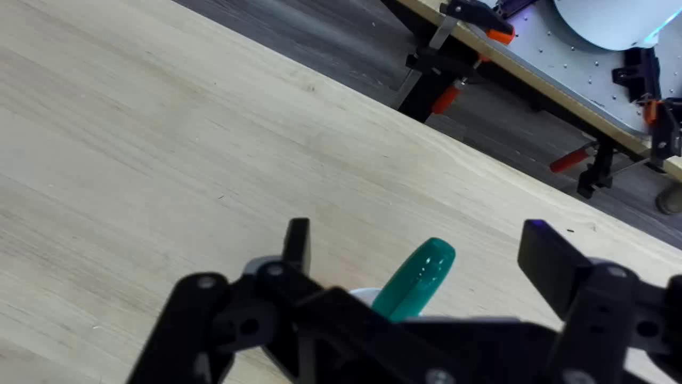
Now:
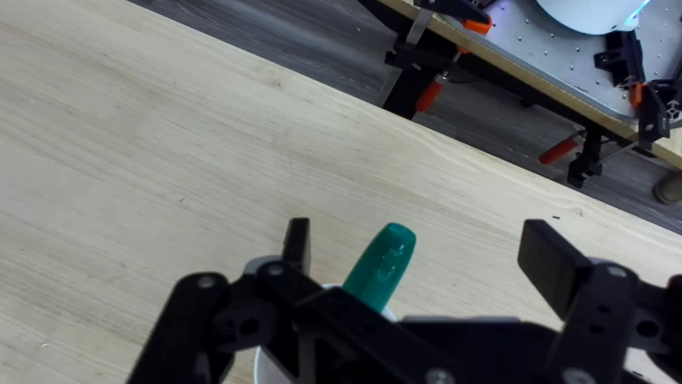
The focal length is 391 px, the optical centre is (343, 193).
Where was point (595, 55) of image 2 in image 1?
[614, 70]
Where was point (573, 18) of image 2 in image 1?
[594, 33]
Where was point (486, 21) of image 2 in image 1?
[509, 31]
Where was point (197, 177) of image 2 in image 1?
[236, 176]
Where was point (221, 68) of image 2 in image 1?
[259, 70]
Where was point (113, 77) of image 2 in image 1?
[157, 75]
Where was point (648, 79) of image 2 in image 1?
[663, 96]
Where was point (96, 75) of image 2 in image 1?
[142, 73]
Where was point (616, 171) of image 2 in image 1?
[622, 180]
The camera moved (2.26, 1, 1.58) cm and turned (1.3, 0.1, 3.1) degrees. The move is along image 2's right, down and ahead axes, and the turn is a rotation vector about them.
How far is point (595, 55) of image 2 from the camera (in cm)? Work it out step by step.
In image 1: (614, 70)
Lens distortion: small
With the camera's turn undone = (614, 70) rotated by (-1.3, -0.1, -3.1) degrees = (604, 66)
Disparity in y = 66 − 55 = 11 px
Pixels from centre = 66 − 193 = -127 px
Depth = (focal length × move down − pixels from centre × move ahead) ÷ disparity = (391 × 1 − (-127) × 1.58) ÷ 11 = (391 − (-200.66)) ÷ 11 = 591.66 ÷ 11 = 53.8 cm
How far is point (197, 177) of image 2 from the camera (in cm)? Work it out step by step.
In image 1: (236, 176)
Lens distortion: small
With the camera's turn undone = (236, 176) rotated by (-1.3, -0.1, -3.1) degrees = (235, 191)
Disparity in x = 235 − 197 = 38 px
Pixels from centre = 235 − 343 = -108 px
Depth = (focal length × move right − pixels from centre × move ahead) ÷ disparity = (391 × 2.26 − (-108) × 1.58) ÷ 38 = (883.66 − (-170.64)) ÷ 38 = 1054.3 ÷ 38 = 27.7 cm
